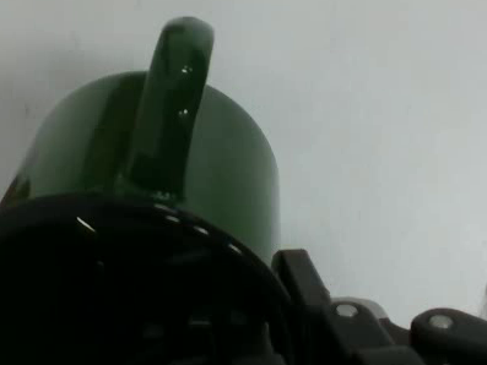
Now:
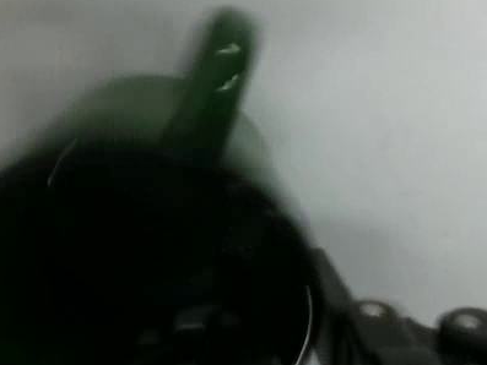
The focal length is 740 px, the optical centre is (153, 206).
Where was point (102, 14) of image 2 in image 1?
hidden
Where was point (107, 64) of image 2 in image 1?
hidden
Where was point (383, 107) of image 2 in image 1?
[324, 212]
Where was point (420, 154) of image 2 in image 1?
[350, 251]
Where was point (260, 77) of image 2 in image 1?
hidden
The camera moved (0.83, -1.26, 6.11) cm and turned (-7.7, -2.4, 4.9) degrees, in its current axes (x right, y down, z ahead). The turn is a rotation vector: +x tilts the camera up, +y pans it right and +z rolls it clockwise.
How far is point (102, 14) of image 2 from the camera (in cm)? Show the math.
Match in image 1: hidden, so can't triangulate
Depth by eye ≈ 23.5 cm
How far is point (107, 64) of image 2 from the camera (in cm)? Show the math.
Match in image 1: hidden, so can't triangulate
Depth by eye ≈ 23.8 cm
